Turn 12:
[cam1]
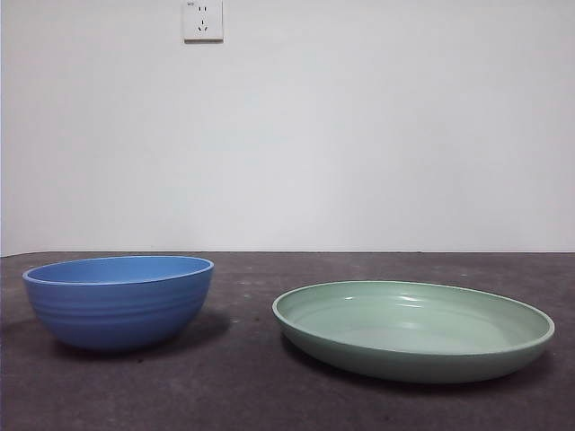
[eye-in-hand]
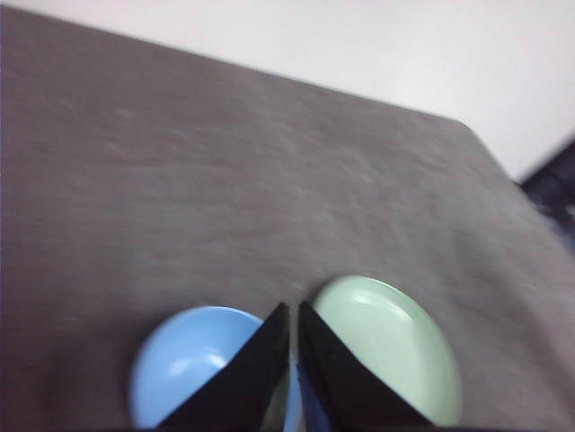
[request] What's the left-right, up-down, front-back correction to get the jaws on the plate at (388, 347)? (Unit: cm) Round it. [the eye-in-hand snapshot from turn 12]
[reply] right by 11 centimeters; down by 26 centimeters; forward by 31 centimeters
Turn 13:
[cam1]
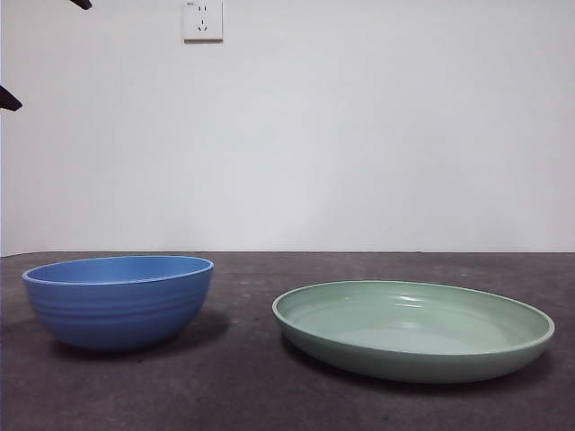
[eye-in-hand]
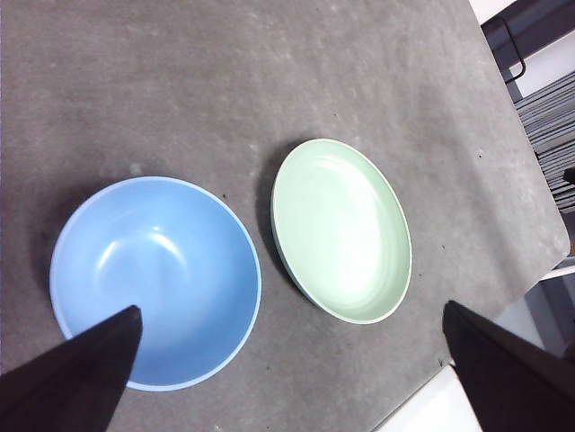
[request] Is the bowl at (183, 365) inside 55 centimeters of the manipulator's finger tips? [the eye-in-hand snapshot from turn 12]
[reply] yes
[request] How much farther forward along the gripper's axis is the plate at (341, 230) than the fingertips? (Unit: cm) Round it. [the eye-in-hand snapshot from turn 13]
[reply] 31 centimeters
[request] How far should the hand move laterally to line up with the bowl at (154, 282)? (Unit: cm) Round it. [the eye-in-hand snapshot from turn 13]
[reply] left by 10 centimeters
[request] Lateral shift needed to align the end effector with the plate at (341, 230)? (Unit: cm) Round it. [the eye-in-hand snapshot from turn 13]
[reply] right by 5 centimeters
